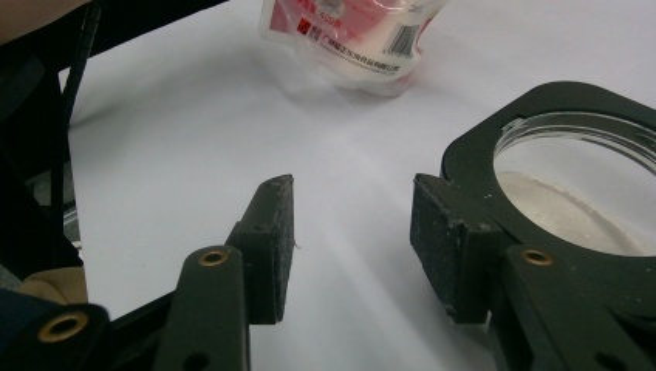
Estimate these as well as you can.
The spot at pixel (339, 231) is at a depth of 0.200 meters.
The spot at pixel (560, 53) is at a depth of 0.261 meters.
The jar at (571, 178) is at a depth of 0.194 meters.
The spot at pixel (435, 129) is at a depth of 0.236 meters.
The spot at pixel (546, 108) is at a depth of 0.120 meters.
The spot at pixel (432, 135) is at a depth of 0.233 meters.
